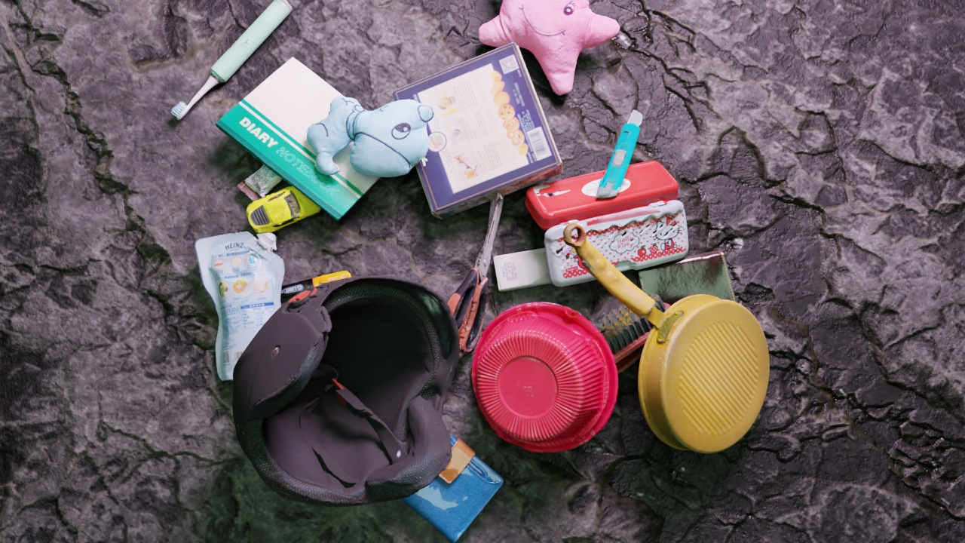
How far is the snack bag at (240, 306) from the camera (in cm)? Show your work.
Edge pixels: (207, 237), (231, 380)
Physical size ≈ 18.8 cm
Size in pixels = √((231 − 207)² + (380 − 237)²) = 145 px
Focal length ≈ 690 px
Depth = focal length × physical size ÷ size in pixels = 690 × 18.8 ÷ 145 = 89.5 cm
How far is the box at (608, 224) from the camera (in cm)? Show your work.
Edge pixels: (543, 238), (684, 206)
Physical size ≈ 18.9 cm
Size in pixels = √((684 − 543)² + (238 − 206)²) = 145 px
Depth = focal length × physical size ÷ size in pixels = 690 × 18.9 ÷ 145 = 89.9 cm
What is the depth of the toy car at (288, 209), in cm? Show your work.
Edge pixels: (249, 223), (308, 197)
Physical size ≈ 8.6 cm
Size in pixels = √((308 − 249)² + (223 − 197)²) = 64 px
Depth = focal length × physical size ÷ size in pixels = 690 × 8.6 ÷ 64 = 92.7 cm
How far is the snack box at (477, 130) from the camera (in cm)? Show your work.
Edge pixels: (416, 167), (546, 119)
Physical size ≈ 18.5 cm
Size in pixels = √((546 − 416)² + (167 − 119)²) = 139 px
Depth = focal length × physical size ÷ size in pixels = 690 × 18.5 ÷ 139 = 91.8 cm
